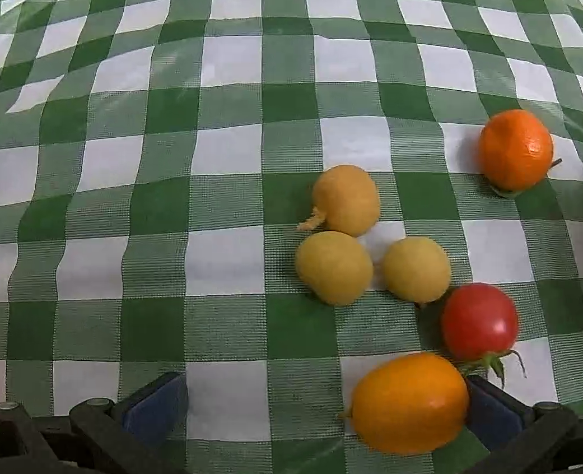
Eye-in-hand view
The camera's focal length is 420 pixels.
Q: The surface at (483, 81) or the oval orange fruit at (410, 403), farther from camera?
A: Looks like the surface at (483, 81).
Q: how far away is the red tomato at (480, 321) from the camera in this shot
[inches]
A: The camera is 5.3 in from the red tomato at (480, 321).
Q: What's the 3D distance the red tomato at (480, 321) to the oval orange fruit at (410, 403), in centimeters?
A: About 4.0 cm, straight-line.
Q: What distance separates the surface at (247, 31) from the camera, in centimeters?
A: About 21.9 cm from the camera.
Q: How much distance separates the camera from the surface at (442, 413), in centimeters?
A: Roughly 11.6 cm.
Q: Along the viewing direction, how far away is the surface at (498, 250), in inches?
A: 6.7 in from the camera.
